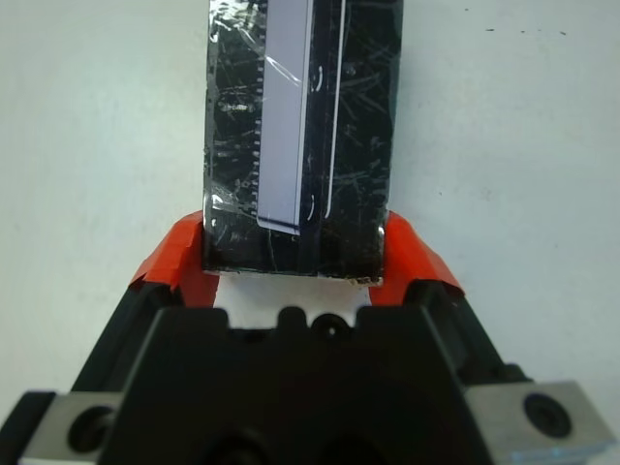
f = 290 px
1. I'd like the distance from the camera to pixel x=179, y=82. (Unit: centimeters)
12.7 cm.
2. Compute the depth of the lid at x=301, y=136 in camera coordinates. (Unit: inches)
3.7 in.
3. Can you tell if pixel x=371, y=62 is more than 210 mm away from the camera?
No.
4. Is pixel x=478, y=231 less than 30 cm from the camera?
Yes.
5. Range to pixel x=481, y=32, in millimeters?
128 mm.
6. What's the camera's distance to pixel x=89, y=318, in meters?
0.118 m.
